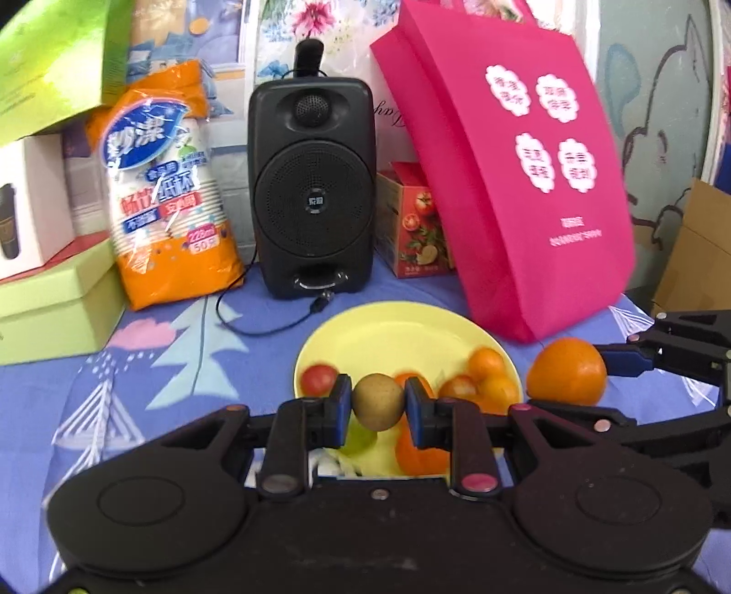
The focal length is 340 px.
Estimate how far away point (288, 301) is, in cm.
36.0
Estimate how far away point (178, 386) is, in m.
0.248
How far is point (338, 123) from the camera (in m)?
0.288
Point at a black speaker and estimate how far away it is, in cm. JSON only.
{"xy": [313, 183], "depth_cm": 30.5}
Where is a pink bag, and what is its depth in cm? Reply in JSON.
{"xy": [526, 174], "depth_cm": 31.6}
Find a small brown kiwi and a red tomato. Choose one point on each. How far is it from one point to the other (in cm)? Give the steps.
Small brown kiwi: pixel (378, 401), depth ≈ 13.7 cm
Red tomato: pixel (319, 378), depth ≈ 24.0 cm
Difference across the image ≈ 4.5 cm
Depth difference = 24.0 - 13.7 = 10.3 cm
Total distance = sqrt(difference across the image^2 + depth difference^2) = sqrt(4.5^2 + 10.3^2) = 11.2 cm
